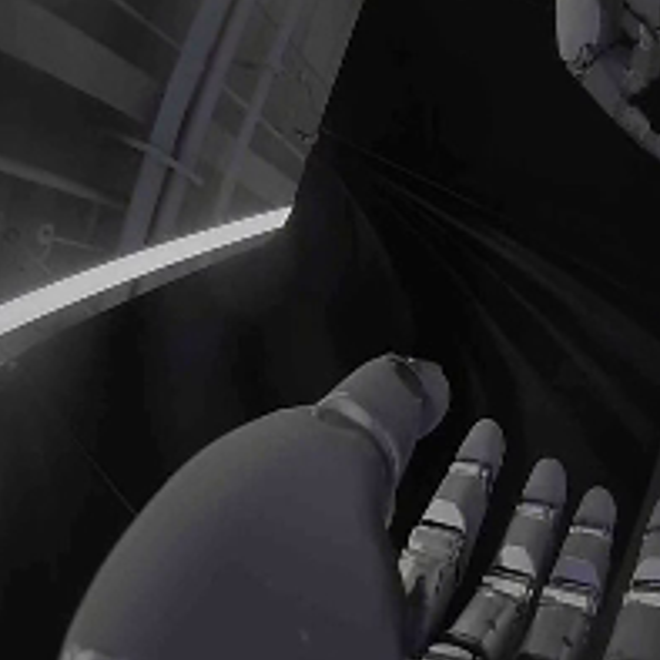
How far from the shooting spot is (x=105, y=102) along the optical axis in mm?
2170

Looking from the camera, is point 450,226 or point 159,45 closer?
point 450,226

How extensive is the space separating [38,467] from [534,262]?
1145 millimetres

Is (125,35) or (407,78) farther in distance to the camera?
(125,35)

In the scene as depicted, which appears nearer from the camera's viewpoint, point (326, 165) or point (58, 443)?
point (58, 443)

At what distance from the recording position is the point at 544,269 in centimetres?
108.3

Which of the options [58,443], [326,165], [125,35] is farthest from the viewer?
[125,35]

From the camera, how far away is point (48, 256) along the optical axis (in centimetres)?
218.3

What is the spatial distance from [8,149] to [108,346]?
153.9 cm

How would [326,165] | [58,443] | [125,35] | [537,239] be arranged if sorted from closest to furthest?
[58,443]
[537,239]
[326,165]
[125,35]

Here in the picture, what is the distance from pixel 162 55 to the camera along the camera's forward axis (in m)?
2.354

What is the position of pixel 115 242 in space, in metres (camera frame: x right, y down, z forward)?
(-1.251, -0.427, 2.527)

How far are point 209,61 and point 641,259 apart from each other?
244.1 cm

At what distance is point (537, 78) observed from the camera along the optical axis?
1.124 metres

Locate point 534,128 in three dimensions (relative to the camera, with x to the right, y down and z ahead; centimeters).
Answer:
(54.7, -44.4, 113.9)

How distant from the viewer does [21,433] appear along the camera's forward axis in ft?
2.324

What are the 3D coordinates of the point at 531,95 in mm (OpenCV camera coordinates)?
(543, -523, 1140)

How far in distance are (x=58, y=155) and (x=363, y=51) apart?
1608 mm

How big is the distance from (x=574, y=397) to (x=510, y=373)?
0.474 ft

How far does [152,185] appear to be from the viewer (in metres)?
2.498

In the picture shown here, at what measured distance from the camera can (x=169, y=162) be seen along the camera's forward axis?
8.254 feet

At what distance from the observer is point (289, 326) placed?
1.125m

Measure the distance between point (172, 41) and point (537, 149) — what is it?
6.936 ft
